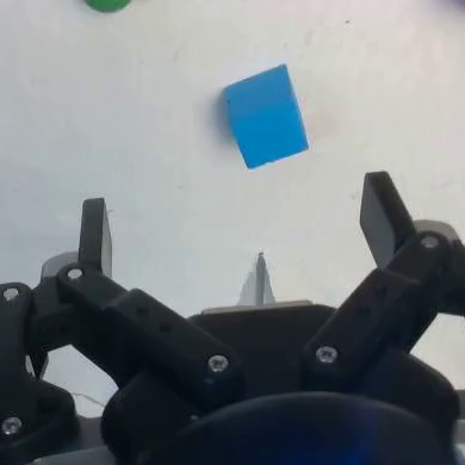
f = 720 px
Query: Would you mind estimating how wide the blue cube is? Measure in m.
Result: Around 0.050 m
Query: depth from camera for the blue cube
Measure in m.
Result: Around 0.539 m
